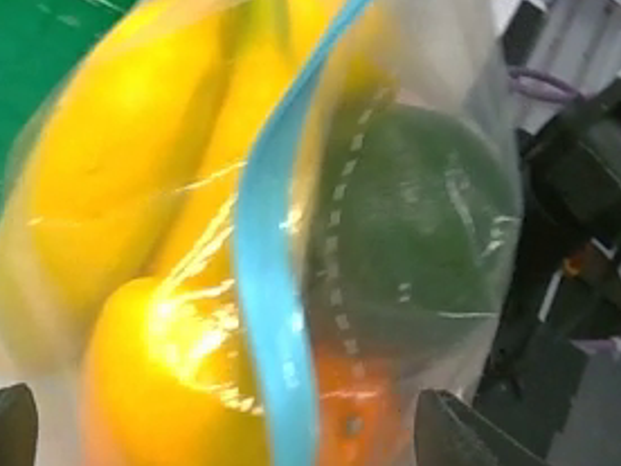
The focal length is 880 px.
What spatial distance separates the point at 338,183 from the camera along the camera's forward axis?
0.599 ft

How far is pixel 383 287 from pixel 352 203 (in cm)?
1.9

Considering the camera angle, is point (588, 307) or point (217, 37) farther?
point (588, 307)

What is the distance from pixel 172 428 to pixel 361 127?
73 millimetres

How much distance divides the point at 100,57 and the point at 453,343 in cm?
10.0

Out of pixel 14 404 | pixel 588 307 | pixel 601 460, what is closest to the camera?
pixel 14 404

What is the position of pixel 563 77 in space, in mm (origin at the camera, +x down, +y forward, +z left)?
(-125, 739, -205)

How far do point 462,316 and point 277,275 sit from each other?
4.7 centimetres

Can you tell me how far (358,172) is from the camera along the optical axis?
0.606 feet

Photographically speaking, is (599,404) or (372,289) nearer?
(372,289)

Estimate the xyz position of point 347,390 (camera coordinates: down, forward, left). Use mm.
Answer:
(33, 182, -8)

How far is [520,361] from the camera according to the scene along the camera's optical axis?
0.568 meters

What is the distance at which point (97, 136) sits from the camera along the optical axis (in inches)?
7.42

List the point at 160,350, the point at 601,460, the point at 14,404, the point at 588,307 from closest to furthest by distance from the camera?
the point at 14,404 < the point at 160,350 < the point at 601,460 < the point at 588,307

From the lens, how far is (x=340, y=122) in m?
0.182

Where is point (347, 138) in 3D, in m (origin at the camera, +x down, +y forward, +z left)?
(-0.019, 0.183, -0.007)

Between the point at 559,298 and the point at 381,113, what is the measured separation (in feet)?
1.498

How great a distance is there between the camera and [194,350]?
0.177m

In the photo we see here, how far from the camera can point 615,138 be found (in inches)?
19.56

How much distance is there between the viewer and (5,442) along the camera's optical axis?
12.6cm

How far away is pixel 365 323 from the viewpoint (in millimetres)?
185

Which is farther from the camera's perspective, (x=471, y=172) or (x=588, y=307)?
(x=588, y=307)

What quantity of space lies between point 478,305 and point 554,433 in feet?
1.258
